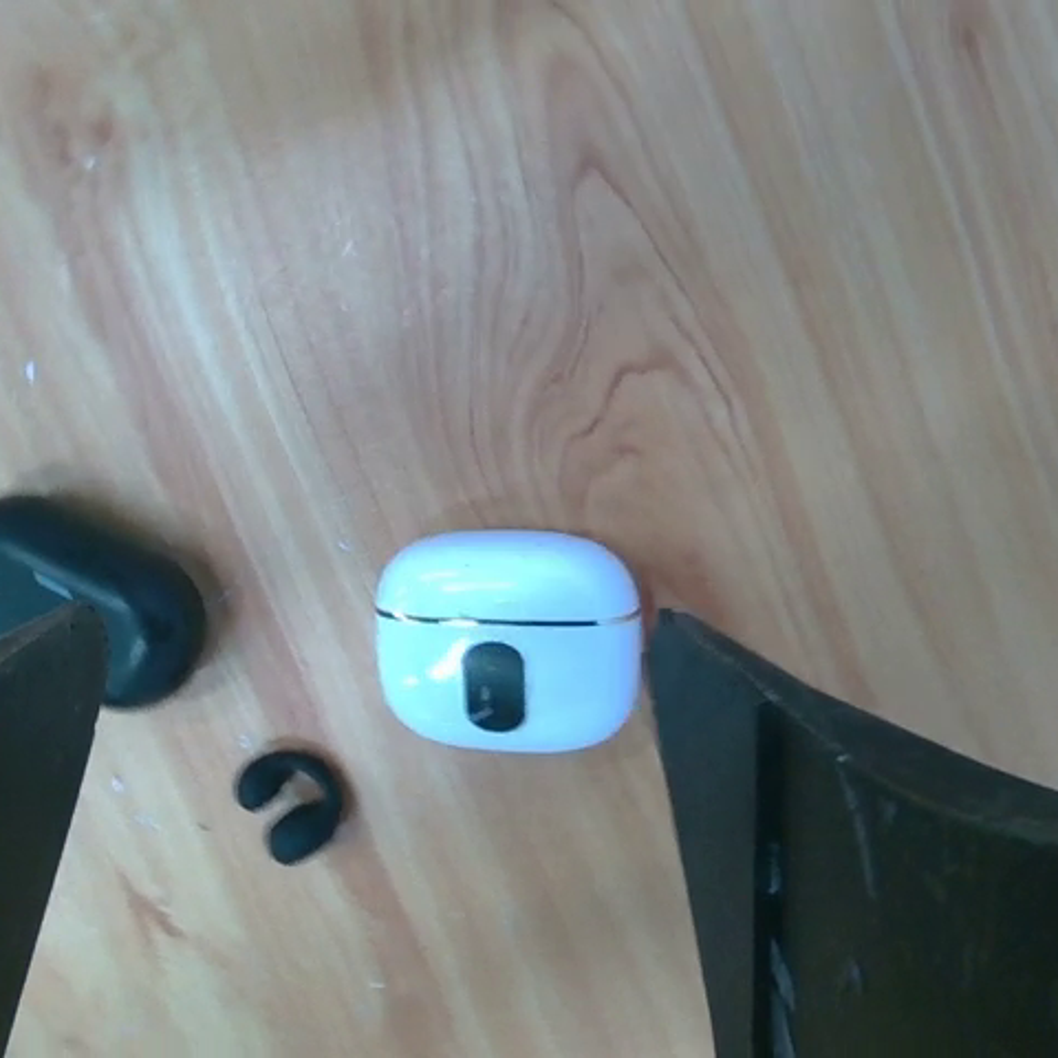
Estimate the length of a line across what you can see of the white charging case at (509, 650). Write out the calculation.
Actual size: about 4.4 cm
Opposite edges: (509, 532), (509, 750)
Apparent size = 750 - 532 = 218 px
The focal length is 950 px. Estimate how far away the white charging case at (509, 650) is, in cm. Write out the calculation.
Depth = focal length * actual size / apparent size = 950 * 4.4 / 218 = 19.2 cm
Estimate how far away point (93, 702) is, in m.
0.144
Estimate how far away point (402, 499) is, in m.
0.209
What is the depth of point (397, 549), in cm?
21.1
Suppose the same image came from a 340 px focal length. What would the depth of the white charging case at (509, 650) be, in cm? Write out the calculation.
Depth = focal length * actual size / apparent size = 340 * 4.4 / 218 = 6.9 cm
